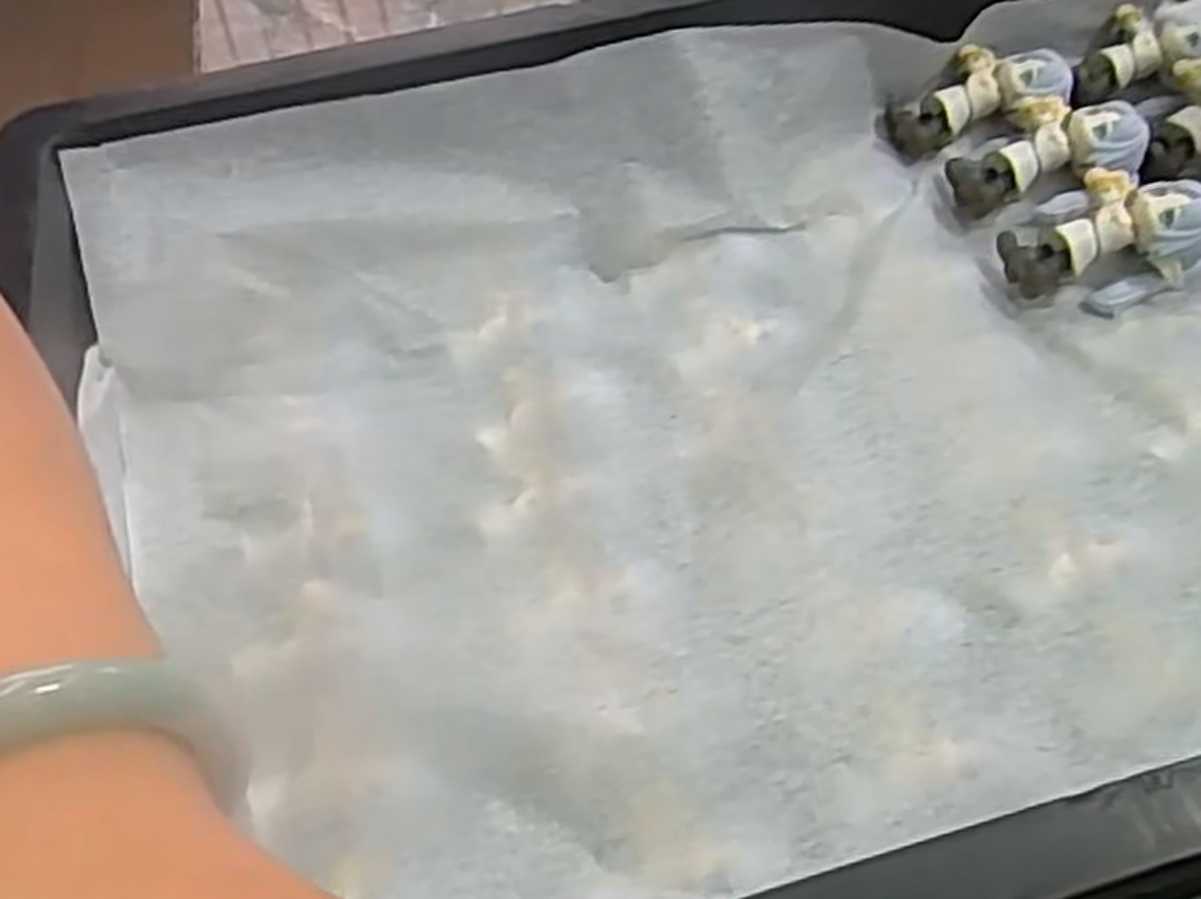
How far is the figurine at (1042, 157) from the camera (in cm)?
37.7
